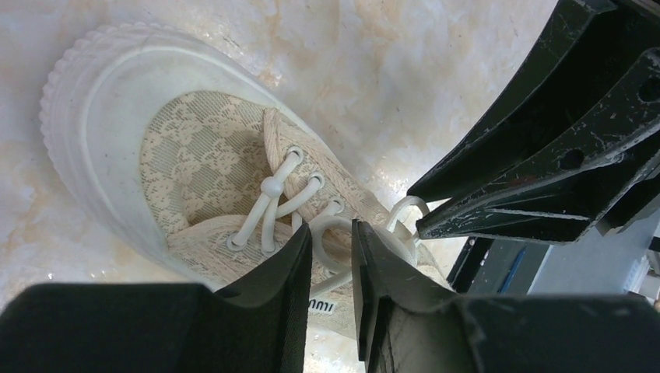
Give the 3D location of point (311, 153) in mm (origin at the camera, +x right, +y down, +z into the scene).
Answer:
(-11, -16, 161)

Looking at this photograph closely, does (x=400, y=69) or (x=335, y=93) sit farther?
(x=400, y=69)

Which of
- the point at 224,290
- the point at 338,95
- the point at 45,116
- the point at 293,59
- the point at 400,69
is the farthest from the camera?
the point at 400,69

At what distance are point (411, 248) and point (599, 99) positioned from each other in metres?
0.11

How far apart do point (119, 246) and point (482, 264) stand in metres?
0.33

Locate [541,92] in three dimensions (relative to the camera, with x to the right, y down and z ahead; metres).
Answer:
(0.092, -0.042, 0.149)

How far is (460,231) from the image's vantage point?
179 millimetres

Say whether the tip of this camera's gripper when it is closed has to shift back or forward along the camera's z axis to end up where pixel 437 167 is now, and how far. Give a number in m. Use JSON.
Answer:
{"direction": "forward", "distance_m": 0.033}

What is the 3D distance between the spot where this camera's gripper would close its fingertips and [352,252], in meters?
0.02

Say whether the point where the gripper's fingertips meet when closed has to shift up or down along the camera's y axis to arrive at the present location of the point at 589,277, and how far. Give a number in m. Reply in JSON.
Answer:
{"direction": "down", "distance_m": 0.125}

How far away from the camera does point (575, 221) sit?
166 mm

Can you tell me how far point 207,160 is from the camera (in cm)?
14.7

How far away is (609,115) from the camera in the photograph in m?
0.12

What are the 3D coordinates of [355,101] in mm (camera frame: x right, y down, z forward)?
(13, -58, 227)

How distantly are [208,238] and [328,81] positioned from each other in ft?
0.41

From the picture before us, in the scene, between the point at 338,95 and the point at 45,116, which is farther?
the point at 338,95

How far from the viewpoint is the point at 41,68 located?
0.14 m

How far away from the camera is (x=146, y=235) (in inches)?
5.14

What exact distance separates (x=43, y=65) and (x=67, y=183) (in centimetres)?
5.5

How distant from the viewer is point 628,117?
4.50 inches

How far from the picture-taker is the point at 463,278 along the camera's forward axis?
357 mm

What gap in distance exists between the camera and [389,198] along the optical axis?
0.864 ft

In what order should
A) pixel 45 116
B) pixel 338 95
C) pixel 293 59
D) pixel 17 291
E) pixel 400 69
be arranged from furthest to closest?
pixel 400 69 → pixel 338 95 → pixel 293 59 → pixel 17 291 → pixel 45 116

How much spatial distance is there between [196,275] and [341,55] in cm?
15.4

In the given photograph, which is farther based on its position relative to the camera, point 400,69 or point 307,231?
point 400,69

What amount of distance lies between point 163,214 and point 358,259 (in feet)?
0.25

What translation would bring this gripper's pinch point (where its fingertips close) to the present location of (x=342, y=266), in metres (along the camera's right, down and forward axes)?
(0.003, 0.019, 0.011)
